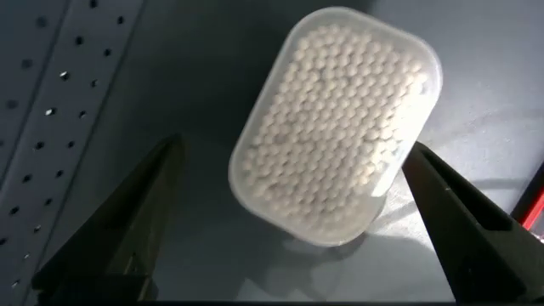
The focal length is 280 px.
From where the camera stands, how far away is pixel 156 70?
0.209m

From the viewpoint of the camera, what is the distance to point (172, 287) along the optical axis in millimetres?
225

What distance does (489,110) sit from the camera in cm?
17.2

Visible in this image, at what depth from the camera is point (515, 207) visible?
0.565ft

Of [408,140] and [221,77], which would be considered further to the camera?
[221,77]

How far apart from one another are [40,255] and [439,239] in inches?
10.73

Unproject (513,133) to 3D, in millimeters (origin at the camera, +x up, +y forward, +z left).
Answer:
(15, 168, -145)

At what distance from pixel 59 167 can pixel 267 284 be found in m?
0.173

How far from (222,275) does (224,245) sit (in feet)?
0.079

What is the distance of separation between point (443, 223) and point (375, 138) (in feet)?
0.129

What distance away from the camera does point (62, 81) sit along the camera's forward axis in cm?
18.0

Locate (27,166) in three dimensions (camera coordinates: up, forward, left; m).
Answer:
(-0.005, 0.184, 0.159)

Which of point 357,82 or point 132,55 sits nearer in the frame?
point 357,82

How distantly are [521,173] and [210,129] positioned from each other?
0.663 ft

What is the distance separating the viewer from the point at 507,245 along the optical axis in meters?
0.077

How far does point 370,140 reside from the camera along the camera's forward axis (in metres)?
0.117

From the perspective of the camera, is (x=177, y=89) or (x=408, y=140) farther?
(x=177, y=89)

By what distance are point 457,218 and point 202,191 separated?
0.549 feet

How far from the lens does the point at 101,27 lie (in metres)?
0.188

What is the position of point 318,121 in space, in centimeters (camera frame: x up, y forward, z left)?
(1.6, 11.8, -2.0)

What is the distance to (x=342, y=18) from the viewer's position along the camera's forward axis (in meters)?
0.113
